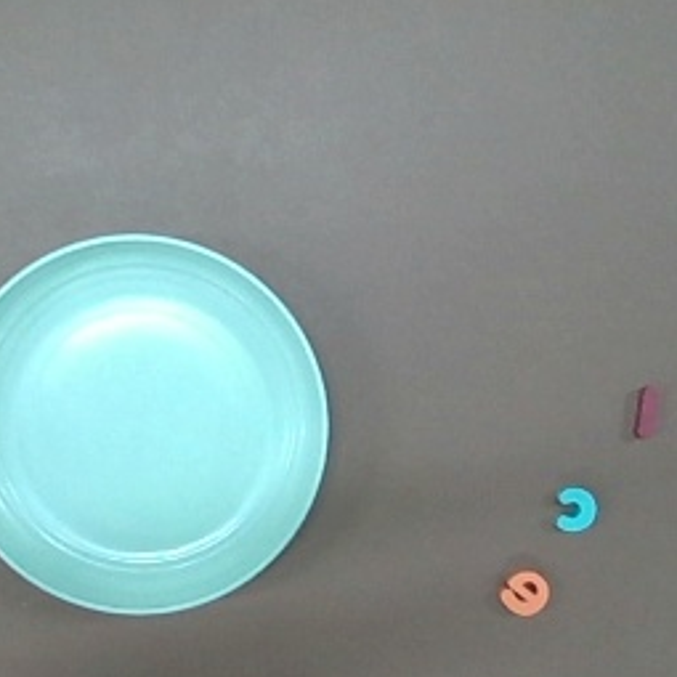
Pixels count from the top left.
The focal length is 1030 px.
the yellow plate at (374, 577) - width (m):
Not found.
